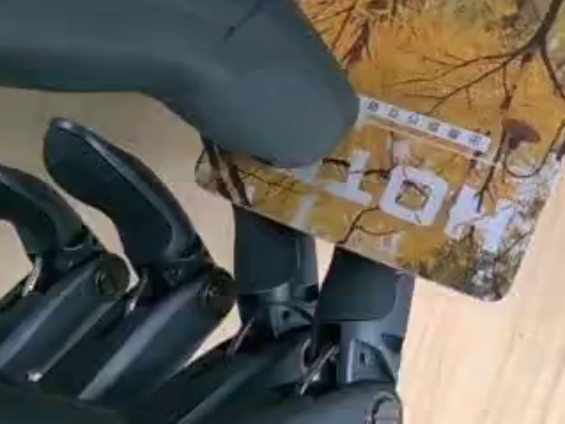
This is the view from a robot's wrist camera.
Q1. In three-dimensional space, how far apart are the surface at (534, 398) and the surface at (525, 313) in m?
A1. roughly 0.031 m

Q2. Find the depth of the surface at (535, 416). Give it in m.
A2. roughly 0.228 m

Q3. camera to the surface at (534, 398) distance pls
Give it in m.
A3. roughly 0.225 m

